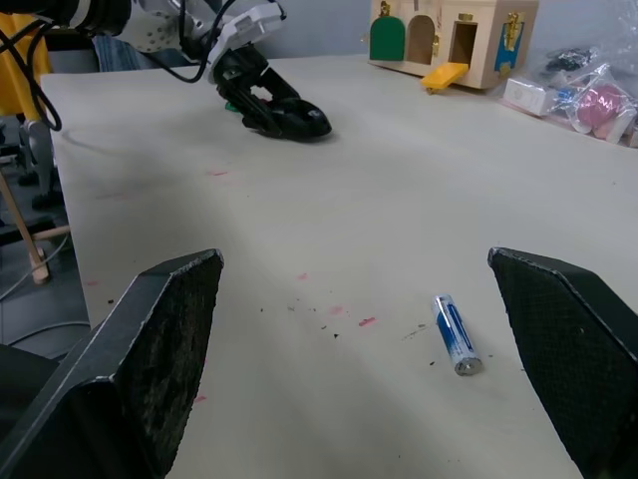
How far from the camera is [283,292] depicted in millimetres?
242

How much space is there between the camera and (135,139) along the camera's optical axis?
44.3 centimetres

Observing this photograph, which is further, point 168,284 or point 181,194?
point 181,194

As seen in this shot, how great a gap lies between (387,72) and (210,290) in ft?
2.770

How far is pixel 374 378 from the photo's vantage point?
0.193 meters

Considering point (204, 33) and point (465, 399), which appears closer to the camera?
point (465, 399)

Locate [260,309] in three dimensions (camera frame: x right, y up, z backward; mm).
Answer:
(-34, -42, -229)

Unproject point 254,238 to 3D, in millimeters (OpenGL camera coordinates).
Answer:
(-47, 0, -287)

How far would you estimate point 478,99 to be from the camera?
2.239 ft

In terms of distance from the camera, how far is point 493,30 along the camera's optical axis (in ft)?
2.067

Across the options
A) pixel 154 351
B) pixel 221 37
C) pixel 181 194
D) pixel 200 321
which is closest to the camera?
pixel 154 351

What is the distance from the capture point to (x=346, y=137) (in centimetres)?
48.4

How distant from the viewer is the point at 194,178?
1.202 ft

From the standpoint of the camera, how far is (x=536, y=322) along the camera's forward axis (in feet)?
0.267

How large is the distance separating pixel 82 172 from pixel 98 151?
0.051 m

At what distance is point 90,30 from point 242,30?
147mm

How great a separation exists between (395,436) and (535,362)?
0.105 meters

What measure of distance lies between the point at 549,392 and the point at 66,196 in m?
0.373

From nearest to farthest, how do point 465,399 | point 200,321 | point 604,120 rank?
1. point 200,321
2. point 465,399
3. point 604,120

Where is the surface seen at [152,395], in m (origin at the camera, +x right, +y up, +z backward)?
(-0.027, -0.025, -0.062)

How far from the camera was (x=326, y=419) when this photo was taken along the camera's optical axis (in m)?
0.173

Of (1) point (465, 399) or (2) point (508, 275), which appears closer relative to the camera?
(2) point (508, 275)

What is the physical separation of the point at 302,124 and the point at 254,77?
8.0cm
